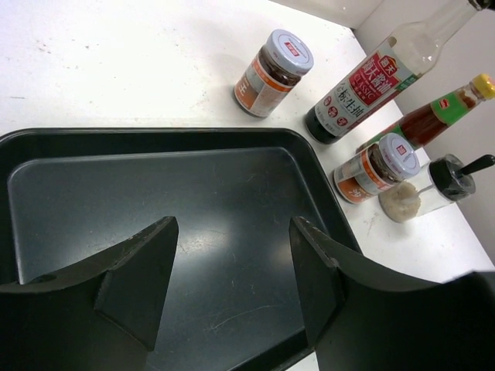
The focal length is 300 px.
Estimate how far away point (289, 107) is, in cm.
46.1
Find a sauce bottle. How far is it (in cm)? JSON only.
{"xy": [433, 116], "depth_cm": 40.4}
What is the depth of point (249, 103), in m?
0.389
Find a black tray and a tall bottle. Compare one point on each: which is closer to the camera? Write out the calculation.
Black tray: at (154, 193), depth ≈ 28.6 cm
Tall bottle: at (372, 85), depth ≈ 37.1 cm
Comparison: 28.6 < 37.1
Answer: black tray
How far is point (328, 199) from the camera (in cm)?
38.3
